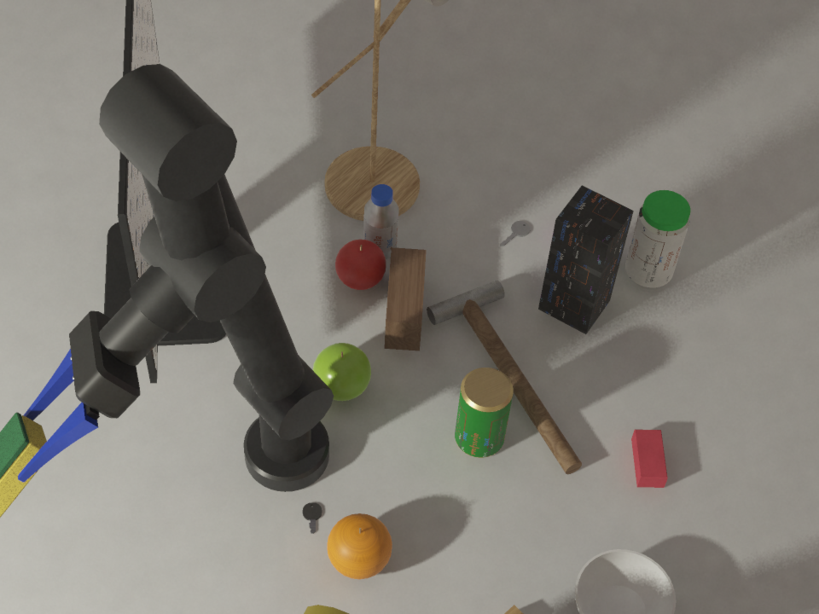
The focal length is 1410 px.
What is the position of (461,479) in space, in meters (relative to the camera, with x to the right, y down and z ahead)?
(0.068, 0.224, 1.829)

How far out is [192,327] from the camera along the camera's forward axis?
76.37 inches

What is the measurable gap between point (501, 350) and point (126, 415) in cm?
50.8

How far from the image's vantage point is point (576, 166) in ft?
7.076

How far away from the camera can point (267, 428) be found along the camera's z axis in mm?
1736

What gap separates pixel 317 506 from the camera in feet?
5.886

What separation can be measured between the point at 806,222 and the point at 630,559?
661 mm

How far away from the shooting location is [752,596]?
68.87 inches

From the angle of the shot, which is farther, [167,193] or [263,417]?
[263,417]

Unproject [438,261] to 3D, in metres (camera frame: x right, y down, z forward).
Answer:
(0.041, -0.066, 2.038)

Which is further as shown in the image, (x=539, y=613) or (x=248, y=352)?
(x=539, y=613)

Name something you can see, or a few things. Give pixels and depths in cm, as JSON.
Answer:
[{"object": "box", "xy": [584, 258], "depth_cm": 185.6}, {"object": "key", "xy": [517, 231], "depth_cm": 207.3}]

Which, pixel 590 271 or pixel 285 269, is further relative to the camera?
pixel 285 269

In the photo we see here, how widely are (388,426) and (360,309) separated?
7.64 inches

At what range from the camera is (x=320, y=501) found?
180.2cm

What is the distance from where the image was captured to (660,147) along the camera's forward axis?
218.8 centimetres

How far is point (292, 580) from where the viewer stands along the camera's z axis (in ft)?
5.698

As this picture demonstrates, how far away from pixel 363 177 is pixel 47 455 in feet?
2.818
